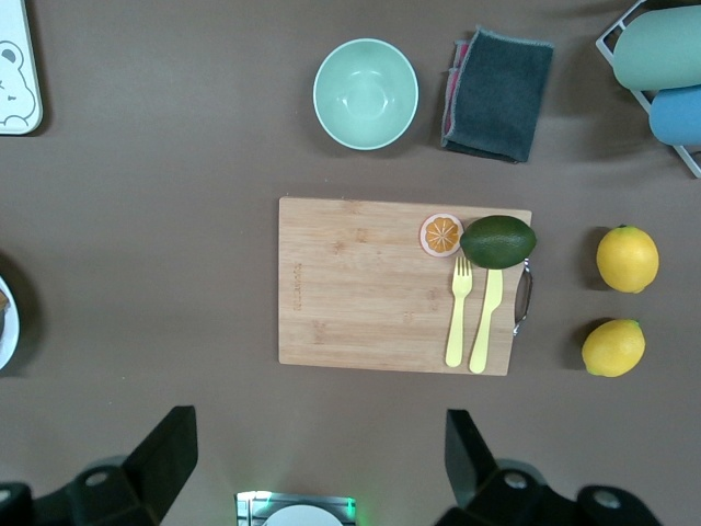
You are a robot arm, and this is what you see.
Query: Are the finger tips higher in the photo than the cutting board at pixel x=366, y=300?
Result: No.
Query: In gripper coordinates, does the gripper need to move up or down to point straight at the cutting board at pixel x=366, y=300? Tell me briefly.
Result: Move down.
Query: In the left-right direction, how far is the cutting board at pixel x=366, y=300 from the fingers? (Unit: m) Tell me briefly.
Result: Best guess: 0.033 meters right.
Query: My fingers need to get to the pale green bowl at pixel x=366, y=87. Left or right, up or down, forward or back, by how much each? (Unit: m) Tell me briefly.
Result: Estimate: 0.030 meters right, 0.233 meters up and 0.378 meters forward.
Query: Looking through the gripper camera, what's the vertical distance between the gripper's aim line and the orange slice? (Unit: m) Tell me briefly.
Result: About 0.059 meters up.
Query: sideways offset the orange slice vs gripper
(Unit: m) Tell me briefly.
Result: About 0.129 meters right.
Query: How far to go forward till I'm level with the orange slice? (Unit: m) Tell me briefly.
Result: Looks like 0.395 meters.
